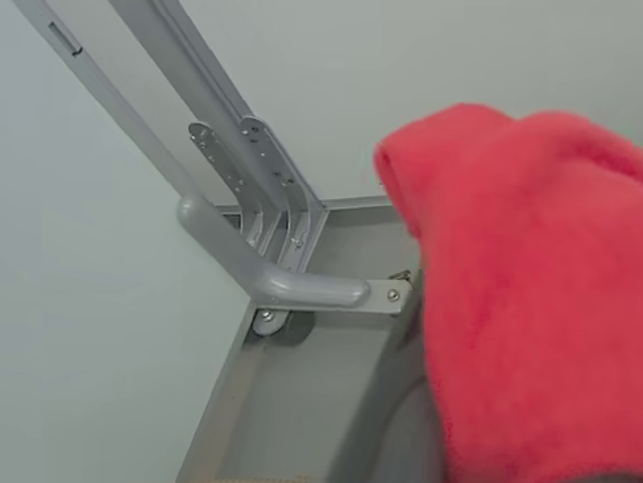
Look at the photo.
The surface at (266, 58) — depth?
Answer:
75.2 centimeters.
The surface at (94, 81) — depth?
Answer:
66.4 centimeters.
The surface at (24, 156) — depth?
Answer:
60.4 centimeters.
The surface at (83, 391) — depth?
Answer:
65.0 centimeters.
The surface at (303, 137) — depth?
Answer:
84.0 centimeters.
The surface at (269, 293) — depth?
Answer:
84.9 centimeters.
